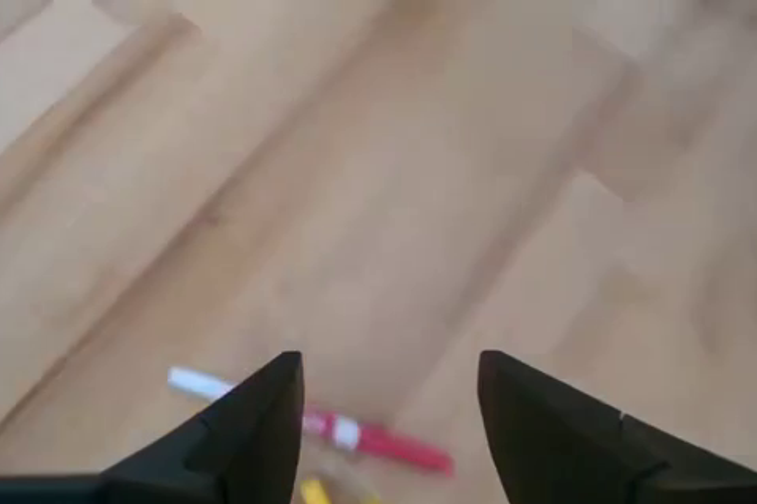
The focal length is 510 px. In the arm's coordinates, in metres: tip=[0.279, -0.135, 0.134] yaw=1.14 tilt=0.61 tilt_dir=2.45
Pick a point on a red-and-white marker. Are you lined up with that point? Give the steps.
Red-and-white marker: pixel (354, 433)
Where the gripper would land if lowered vertically: (318, 396)
Offset right in the image ≈ 0.017 m
Offset up in the image ≈ -0.018 m
Image right, in the arm's axes = (cos(yaw), sin(yaw)) = (cos(1.14), sin(1.14)) = (0.418, 0.909)
Image up, in the arm's axes = (-sin(yaw), cos(yaw)) = (-0.909, 0.418)
Move = offset right · image right + offset up · image up = 0.017 · (0.418, 0.909) + (-0.018) · (-0.909, 0.418) = (0.023, 0.008) m
Target = tip + move = (0.279, -0.135) + (0.023, 0.008) = (0.302, -0.127) m
Length of the move = √(0.023² + 0.008²) = 0.024 m
Lined up (within 0.02 m)? 0.024 ≥ 0.02, so no
